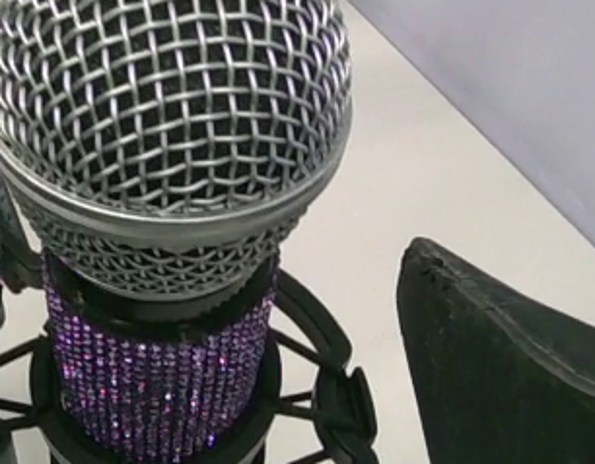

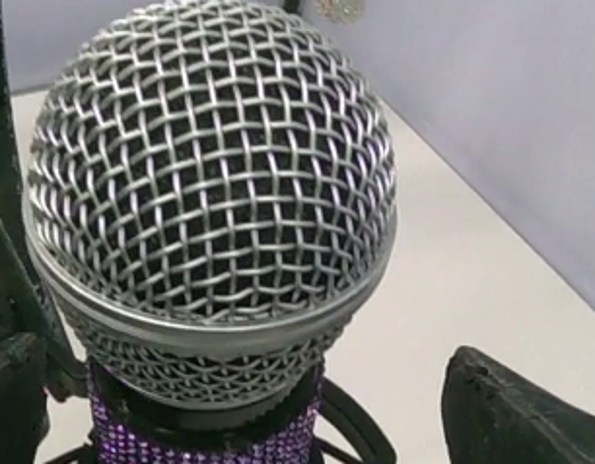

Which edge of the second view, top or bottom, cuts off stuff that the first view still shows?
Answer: Bottom.
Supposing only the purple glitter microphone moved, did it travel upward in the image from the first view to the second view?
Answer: No.
